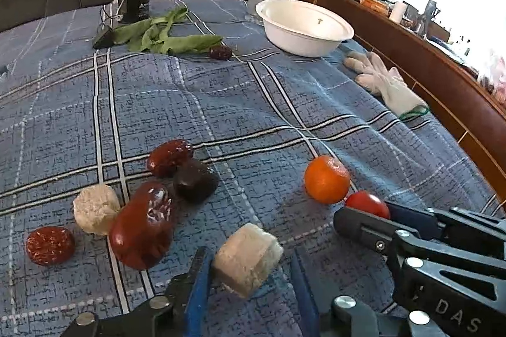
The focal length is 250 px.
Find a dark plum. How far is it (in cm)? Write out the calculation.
Position in the image: (195, 181)
Edges: (178, 169), (210, 195)
Span in the image = √((210 - 178)² + (195 - 169)²) = 41 px
True span ≈ 2.4 cm
Distance from the camera = focal length · true span / span in the image = 250 · 2.4 / 41 = 14.6 cm
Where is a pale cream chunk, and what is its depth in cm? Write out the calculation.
Position in the image: (248, 265)
Edges: (225, 285), (268, 232)
Span in the image = √((268 - 225)² + (285 - 232)²) = 68 px
True span ≈ 3.2 cm
Distance from the camera = focal length · true span / span in the image = 250 · 3.2 / 68 = 11.8 cm
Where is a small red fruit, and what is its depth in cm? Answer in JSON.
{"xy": [50, 244], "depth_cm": 9.5}
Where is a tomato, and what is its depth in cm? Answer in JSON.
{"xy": [366, 204], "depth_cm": 14.3}
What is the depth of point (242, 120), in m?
0.20
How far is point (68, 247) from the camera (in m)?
0.10
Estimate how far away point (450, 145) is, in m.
0.26
